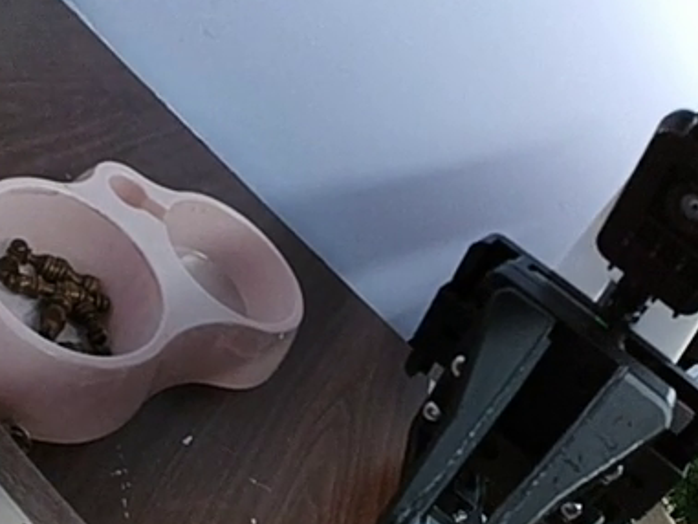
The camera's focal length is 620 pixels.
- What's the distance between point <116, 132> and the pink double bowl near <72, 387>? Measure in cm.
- The distance is about 34.6 cm.
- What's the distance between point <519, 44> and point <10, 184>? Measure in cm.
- The distance is about 54.4 cm.
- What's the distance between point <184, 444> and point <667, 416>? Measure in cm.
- The distance is about 28.9 cm.
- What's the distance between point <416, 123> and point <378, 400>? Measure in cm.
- The distance is about 32.0 cm.
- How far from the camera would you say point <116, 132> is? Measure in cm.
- Around 55.7 cm.
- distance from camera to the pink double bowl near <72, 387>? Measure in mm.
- I'd estimate 277 mm.
